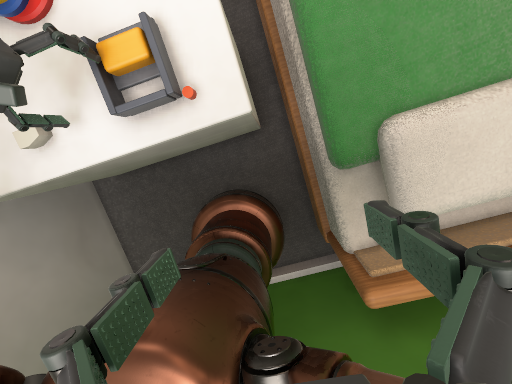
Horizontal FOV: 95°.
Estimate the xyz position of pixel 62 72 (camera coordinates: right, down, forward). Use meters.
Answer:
(-0.400, -0.247, 0.484)

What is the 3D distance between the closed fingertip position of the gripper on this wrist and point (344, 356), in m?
0.275

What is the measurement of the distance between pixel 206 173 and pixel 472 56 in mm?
1183

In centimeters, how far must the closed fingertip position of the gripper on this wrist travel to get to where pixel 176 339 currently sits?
28.9

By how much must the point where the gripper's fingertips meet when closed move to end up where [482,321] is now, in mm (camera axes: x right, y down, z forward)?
(54, 0, -103)

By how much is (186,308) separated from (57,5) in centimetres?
62.8

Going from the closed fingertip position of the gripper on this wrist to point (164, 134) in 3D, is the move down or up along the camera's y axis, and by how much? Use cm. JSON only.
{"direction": "up", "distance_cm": 15.8}

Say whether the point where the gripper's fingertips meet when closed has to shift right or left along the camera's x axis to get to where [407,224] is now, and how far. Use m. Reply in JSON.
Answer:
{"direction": "right", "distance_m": 0.068}

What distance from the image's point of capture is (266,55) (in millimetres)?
1226

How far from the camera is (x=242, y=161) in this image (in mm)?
1353

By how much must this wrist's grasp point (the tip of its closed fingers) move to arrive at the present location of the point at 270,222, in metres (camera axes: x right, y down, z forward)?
(0.068, 0.123, 1.050)

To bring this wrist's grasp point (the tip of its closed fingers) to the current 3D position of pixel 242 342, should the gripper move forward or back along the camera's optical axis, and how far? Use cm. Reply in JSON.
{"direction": "forward", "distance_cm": 21.4}

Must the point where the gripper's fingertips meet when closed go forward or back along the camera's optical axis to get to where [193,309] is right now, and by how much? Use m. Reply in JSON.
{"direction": "forward", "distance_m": 0.240}

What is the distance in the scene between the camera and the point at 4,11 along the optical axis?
438mm

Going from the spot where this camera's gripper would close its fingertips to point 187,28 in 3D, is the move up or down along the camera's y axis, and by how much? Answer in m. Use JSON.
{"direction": "up", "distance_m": 0.352}

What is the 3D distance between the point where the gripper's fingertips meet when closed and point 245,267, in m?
0.545

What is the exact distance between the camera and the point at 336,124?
70.7cm

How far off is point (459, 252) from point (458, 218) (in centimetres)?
101.2

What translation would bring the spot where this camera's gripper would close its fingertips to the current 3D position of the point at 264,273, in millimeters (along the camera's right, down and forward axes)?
(28, 306, 814)

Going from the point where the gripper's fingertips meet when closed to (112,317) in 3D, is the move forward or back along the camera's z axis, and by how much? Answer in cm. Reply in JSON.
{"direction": "back", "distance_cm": 5.7}
